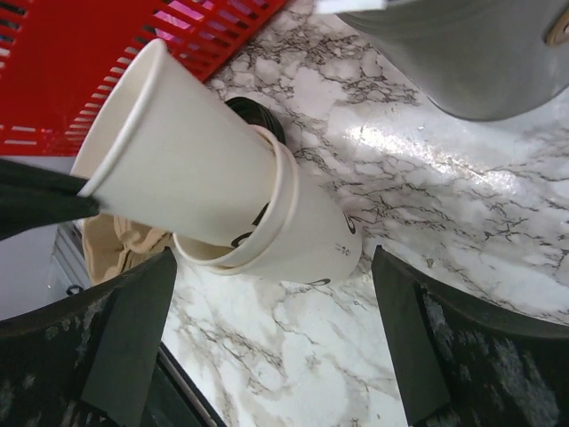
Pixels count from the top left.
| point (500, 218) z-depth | 23 cm. |
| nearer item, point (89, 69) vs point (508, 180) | Point (508, 180). |
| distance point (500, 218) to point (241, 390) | 30 cm. |
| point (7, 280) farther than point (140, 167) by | 54 cm. |
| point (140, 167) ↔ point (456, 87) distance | 16 cm. |
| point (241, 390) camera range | 37 cm. |
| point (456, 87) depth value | 18 cm. |
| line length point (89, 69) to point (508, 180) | 36 cm. |
